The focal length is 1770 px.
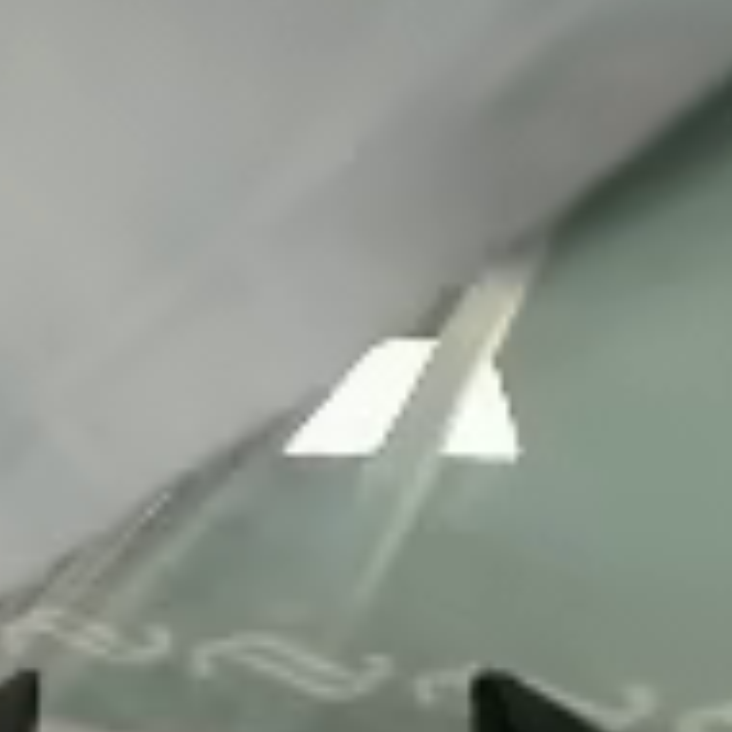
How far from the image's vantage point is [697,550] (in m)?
0.220

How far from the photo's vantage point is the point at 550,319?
0.210m

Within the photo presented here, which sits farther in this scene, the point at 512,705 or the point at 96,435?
the point at 96,435

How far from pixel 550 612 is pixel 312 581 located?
38 millimetres

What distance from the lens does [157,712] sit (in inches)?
11.58

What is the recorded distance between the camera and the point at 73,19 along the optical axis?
0.709 feet

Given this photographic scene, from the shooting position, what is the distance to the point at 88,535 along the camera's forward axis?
0.902 ft

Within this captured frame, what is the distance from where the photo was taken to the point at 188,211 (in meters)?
0.226

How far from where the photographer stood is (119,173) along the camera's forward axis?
0.746ft

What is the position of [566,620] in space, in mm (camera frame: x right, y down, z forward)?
(27, 34, 237)

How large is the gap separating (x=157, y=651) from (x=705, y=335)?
0.120 meters

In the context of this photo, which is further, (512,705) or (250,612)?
(250,612)

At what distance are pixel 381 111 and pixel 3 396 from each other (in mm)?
90

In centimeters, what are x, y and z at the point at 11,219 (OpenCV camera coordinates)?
(-4.9, -2.0, 24.2)

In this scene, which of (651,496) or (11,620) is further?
(11,620)

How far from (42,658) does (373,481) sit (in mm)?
91

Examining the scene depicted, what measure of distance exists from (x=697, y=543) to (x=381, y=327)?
0.047 metres

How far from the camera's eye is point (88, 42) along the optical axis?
217 mm

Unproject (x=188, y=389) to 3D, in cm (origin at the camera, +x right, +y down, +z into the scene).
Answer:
(-2.5, 0.3, 24.5)

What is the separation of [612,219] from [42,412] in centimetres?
10.2

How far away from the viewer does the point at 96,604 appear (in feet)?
0.933
